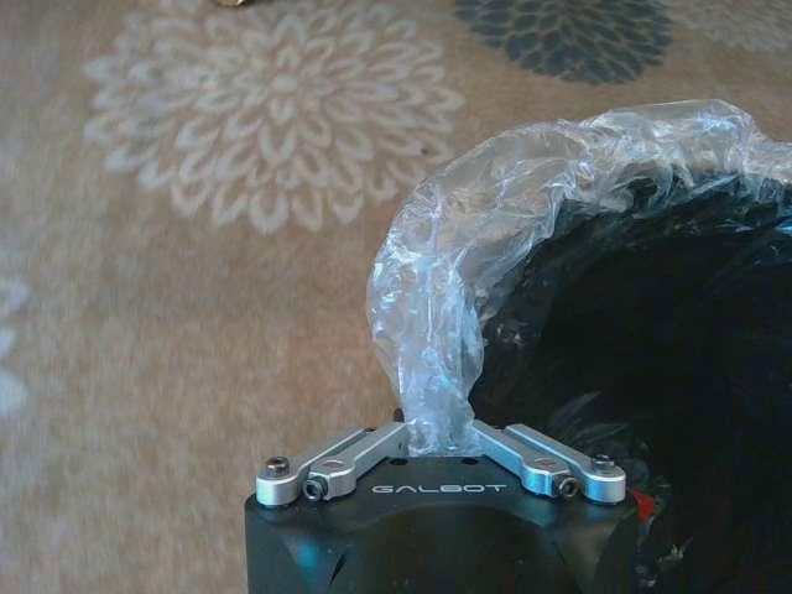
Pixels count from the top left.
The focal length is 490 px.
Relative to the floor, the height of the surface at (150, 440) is 0 centimeters.
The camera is 45 centimeters above the floor.
